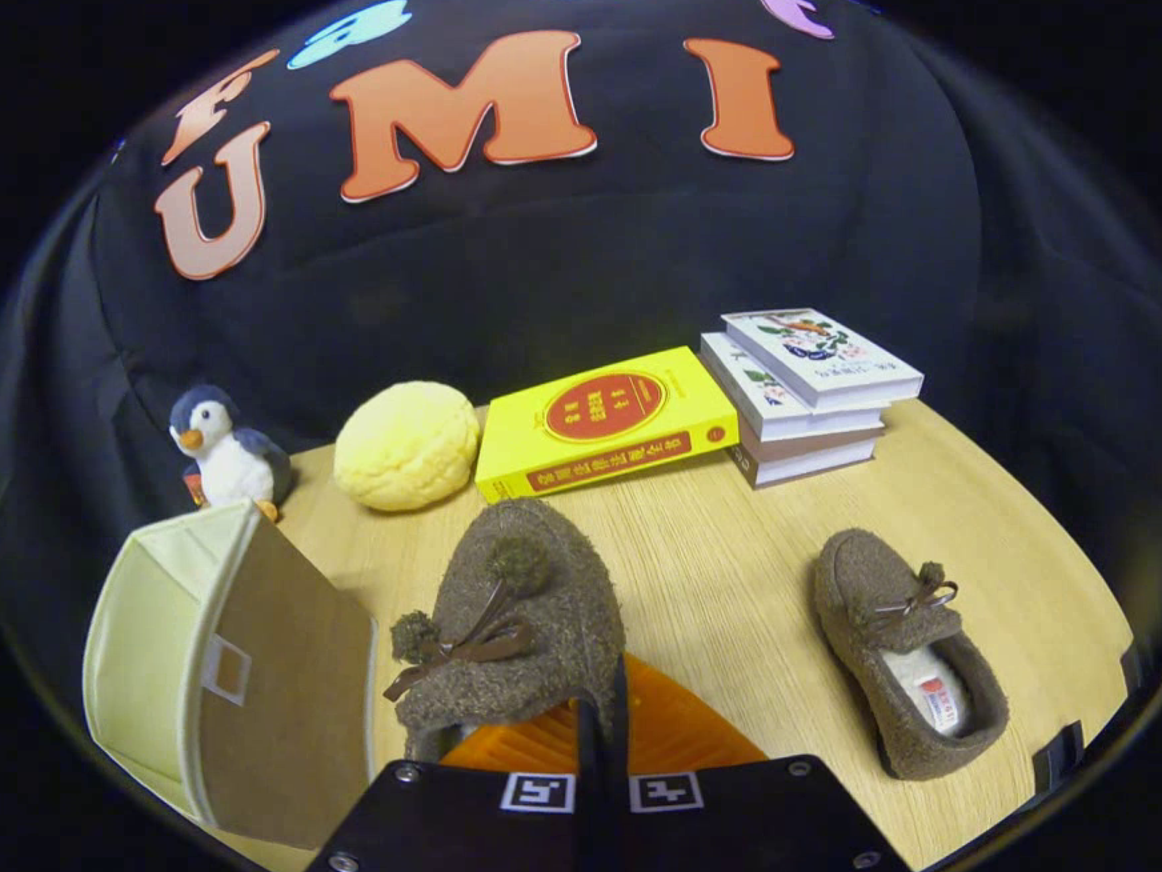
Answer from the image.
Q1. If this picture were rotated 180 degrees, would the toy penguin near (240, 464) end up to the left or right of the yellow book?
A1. right

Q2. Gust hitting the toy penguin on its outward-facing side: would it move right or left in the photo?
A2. right

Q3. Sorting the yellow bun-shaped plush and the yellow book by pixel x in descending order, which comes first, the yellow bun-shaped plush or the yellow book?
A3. the yellow book

